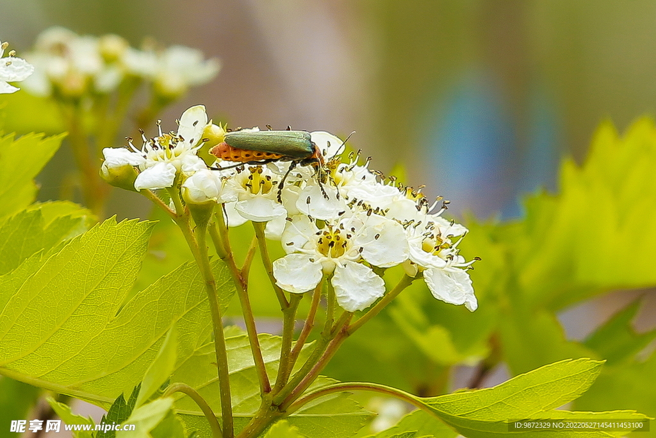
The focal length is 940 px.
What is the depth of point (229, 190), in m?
0.107
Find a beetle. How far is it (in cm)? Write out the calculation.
Pixel: (271, 151)
Endpoints: (212, 147), (323, 158)
Apparent span = sqrt((323 - 212)**2 + (158 - 147)**2) = 112 px
Real span ~ 1.3 cm
Distance from the camera = focal length * real span / apparent span = 940 * 1.3 / 112 = 10.9 cm
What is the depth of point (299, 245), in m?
0.109
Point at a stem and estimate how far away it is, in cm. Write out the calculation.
Pixel: (245, 305)
Endpoints: (218, 210), (268, 392)
Apparent span = sqrt((268 - 218)**2 + (392 - 210)**2) = 189 px
Real span ~ 2.1 cm
Distance from the camera = focal length * real span / apparent span = 940 * 2.1 / 189 = 10.4 cm
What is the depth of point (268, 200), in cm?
10.7
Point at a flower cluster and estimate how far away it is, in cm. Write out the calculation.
Pixel: (311, 213)
Endpoints: (104, 151), (469, 279)
Apparent span = sqrt((469 - 104)**2 + (279 - 151)**2) = 387 px
Real span ~ 4.5 cm
Distance from the camera = focal length * real span / apparent span = 940 * 4.5 / 387 = 10.9 cm
